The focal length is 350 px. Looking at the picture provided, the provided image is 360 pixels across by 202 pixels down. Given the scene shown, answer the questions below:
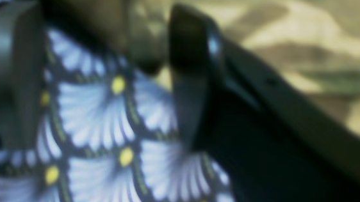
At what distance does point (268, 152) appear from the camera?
7.6 centimetres

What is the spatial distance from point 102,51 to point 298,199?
0.263 ft

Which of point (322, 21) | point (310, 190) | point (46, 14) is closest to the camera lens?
point (310, 190)

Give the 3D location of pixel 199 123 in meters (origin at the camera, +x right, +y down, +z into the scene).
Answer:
(0.004, 0.005, 0.093)

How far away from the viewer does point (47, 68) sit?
118 mm

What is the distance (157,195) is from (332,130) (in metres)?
0.09

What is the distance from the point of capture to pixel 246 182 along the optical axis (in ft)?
0.28

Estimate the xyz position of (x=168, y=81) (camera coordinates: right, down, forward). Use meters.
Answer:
(-0.005, -0.007, 0.137)

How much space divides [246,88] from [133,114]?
0.06 metres

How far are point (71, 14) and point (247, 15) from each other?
0.203 feet

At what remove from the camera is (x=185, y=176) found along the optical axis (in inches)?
5.77

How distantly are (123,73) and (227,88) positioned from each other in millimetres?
56

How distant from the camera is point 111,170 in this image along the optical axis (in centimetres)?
13.4

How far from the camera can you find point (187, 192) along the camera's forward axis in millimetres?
148

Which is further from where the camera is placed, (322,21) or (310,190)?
(322,21)

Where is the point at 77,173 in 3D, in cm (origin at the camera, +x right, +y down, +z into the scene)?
(-3.8, 2.7, 12.9)

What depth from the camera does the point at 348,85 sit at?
149 millimetres

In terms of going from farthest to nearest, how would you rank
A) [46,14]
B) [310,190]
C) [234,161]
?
1. [46,14]
2. [234,161]
3. [310,190]

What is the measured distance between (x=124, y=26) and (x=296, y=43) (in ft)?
0.21

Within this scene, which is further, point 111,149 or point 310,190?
point 111,149

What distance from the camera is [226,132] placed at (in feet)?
0.29

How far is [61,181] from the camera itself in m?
0.13

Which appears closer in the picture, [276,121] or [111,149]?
[276,121]
